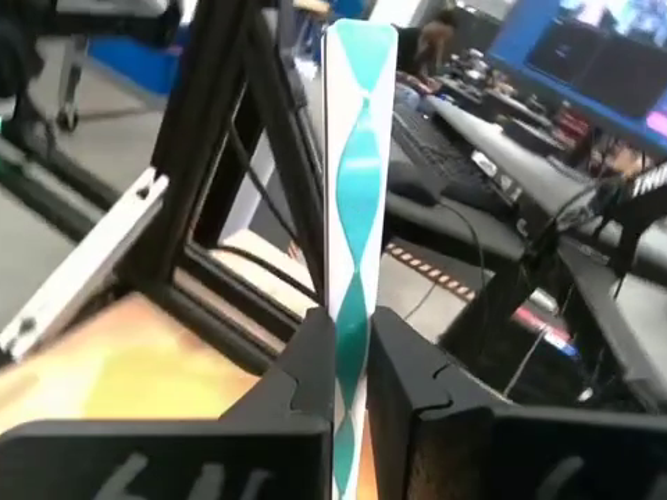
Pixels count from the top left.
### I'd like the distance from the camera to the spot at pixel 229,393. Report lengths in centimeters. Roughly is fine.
32 centimeters

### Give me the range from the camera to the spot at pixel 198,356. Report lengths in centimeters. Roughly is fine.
33 centimeters

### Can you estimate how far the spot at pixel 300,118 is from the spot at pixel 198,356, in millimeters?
191 millimeters

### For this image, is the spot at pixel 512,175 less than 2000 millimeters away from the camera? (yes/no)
Yes

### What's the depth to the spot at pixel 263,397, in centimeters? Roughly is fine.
6 centimeters

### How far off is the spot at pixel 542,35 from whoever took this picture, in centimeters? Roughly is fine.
95 centimeters

